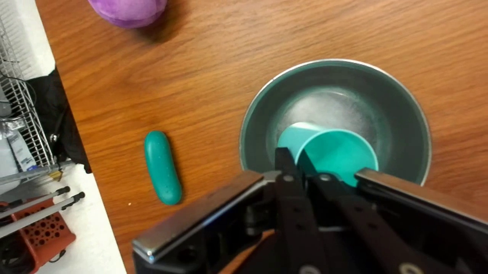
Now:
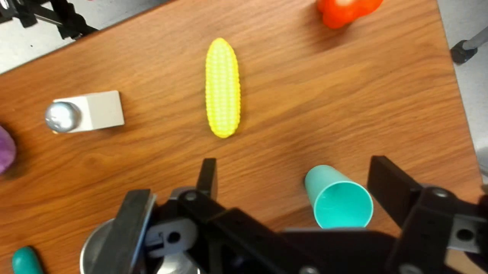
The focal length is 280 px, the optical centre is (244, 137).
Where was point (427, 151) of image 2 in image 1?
out of view
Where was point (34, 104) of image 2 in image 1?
out of view
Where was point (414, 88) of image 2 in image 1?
out of view
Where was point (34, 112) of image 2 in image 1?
out of view
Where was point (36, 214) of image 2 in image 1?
[175, 91]
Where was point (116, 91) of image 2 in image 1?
out of view
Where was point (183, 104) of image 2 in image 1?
out of view
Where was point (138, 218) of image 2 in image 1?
on the gripper
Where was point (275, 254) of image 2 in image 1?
on the gripper
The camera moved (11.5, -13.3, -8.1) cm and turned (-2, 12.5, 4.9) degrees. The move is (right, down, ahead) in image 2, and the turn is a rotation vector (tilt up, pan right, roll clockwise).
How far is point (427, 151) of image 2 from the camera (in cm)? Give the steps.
Same point in image 1: out of view, so can't triangulate
Depth ≈ 29.8 cm
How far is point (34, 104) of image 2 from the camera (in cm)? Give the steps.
Same point in image 1: out of view, so can't triangulate
Depth ≈ 30.0 cm
